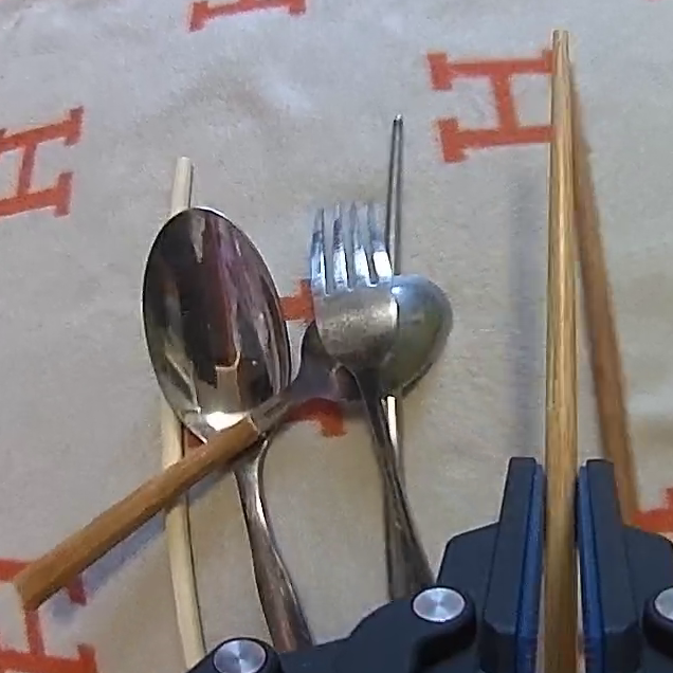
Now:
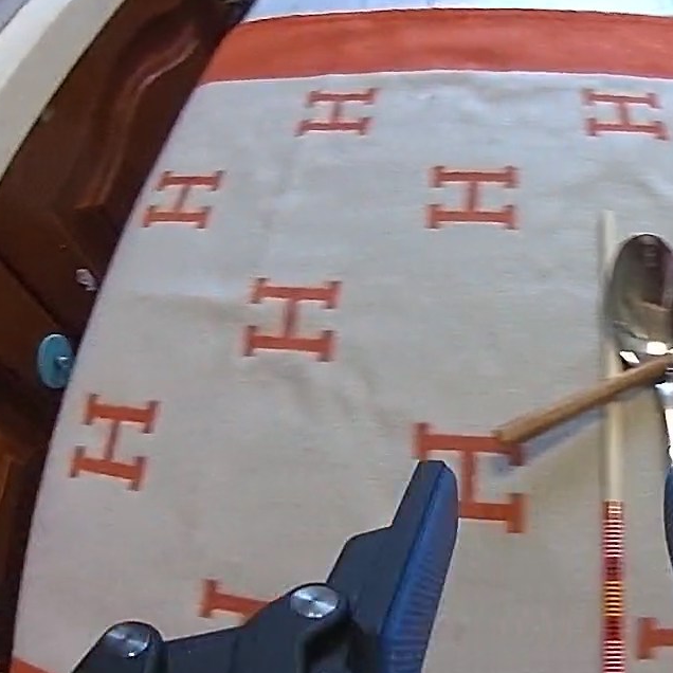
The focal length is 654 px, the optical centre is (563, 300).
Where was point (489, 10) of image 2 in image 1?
out of view
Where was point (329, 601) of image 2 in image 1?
on the gripper
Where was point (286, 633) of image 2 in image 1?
on the gripper
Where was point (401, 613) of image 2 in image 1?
on the gripper
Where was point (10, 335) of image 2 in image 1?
out of view
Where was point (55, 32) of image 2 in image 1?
out of view
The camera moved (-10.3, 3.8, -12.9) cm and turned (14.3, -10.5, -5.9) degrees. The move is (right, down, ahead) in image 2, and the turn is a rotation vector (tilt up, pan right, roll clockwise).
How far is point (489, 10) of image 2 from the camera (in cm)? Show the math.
In image 1: out of view, so can't triangulate
Depth by eye ~ 43.3 cm
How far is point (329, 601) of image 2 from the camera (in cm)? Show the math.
In image 1: it moves with the camera, so can't triangulate
Depth by eye ~ 7.6 cm
